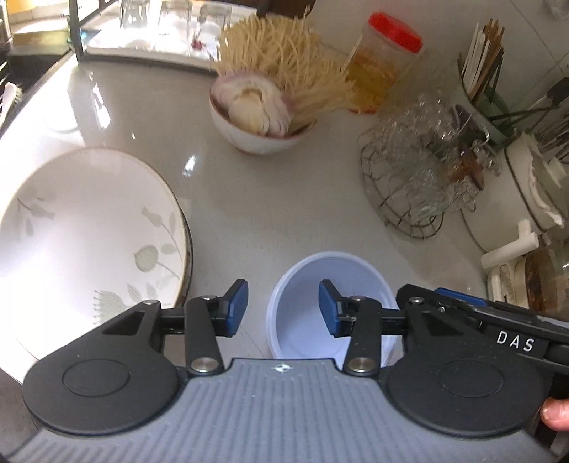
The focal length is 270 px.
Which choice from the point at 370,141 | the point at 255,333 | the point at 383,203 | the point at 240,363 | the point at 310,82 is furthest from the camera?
the point at 370,141

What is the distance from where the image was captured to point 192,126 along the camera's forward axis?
0.29 meters

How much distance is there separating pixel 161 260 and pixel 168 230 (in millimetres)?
24

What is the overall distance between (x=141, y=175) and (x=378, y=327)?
204 mm

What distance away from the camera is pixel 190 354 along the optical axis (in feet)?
0.21

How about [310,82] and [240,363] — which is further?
[310,82]

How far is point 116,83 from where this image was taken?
0.924 feet

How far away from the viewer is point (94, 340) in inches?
2.29

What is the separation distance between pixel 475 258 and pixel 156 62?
0.61 m

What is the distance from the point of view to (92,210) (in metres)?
0.19

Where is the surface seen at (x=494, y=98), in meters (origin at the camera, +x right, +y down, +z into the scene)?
(0.402, -0.239, 0.347)

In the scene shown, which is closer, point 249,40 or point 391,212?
point 249,40

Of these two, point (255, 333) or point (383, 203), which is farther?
point (383, 203)

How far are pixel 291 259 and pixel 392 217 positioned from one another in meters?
0.16

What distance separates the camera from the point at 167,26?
313 millimetres

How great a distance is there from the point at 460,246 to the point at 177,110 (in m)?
0.47

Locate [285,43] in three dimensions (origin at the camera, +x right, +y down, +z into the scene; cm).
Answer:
(0.1, -18.9, 23.4)

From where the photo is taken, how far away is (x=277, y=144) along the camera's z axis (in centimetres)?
25.0

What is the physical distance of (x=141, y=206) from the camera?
0.659 feet

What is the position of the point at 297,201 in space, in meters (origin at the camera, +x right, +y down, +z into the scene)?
(0.015, -0.025, 0.299)

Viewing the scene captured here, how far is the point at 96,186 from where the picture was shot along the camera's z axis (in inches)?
7.57

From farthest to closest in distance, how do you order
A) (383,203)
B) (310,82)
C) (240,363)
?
(383,203) → (310,82) → (240,363)

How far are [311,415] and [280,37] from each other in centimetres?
30.0
